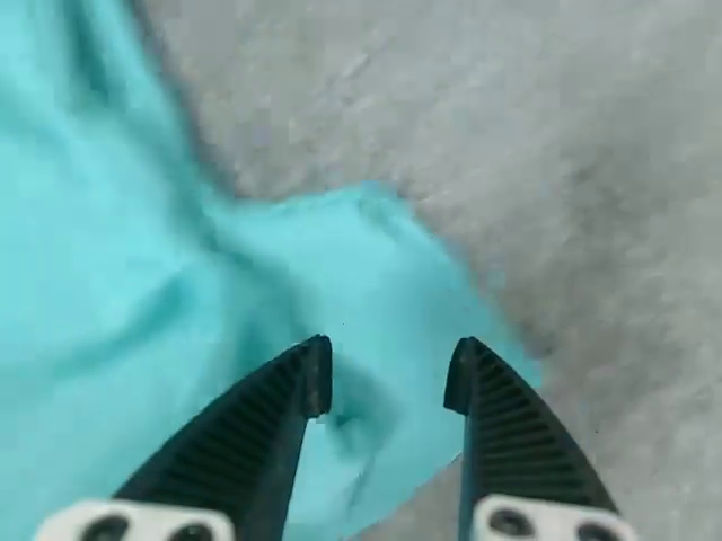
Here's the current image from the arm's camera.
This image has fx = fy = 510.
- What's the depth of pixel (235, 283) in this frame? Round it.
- It's about 0.18 m away.
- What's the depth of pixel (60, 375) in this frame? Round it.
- It's about 0.18 m away.
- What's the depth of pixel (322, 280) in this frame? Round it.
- It's about 0.18 m away.
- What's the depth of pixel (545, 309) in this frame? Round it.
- It's about 0.20 m away.
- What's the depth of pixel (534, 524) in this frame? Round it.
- It's about 0.07 m away.
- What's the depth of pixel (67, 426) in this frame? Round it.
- It's about 0.18 m away.
